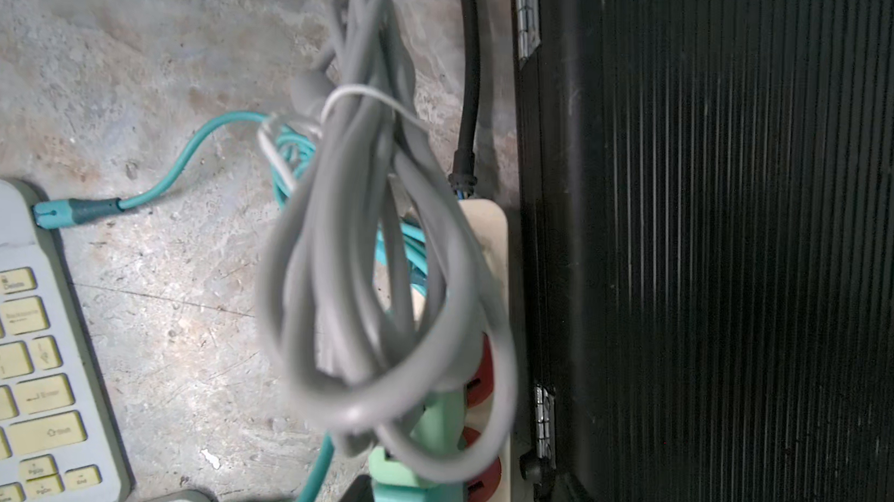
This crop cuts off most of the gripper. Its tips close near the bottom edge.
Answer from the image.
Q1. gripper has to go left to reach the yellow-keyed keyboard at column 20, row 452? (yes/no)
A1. Yes.

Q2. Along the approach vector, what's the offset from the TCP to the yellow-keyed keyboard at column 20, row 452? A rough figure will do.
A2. 2 in.

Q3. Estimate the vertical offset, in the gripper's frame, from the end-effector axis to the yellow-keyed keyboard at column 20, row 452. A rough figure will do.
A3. Down: 2 in.

